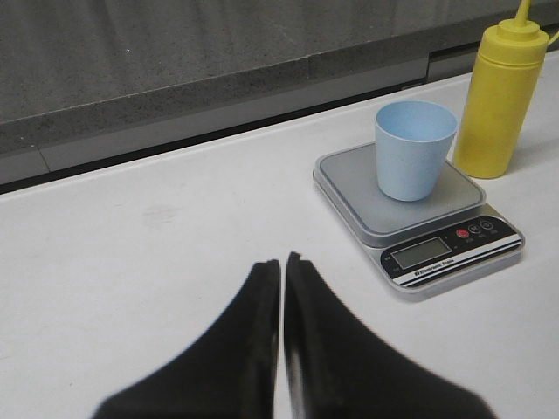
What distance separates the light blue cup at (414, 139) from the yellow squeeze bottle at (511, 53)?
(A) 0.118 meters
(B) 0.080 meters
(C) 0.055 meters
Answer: A
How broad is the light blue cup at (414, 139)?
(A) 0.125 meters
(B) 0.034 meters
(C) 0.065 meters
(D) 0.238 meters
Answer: C
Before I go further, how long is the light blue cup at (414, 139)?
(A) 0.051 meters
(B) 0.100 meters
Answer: B
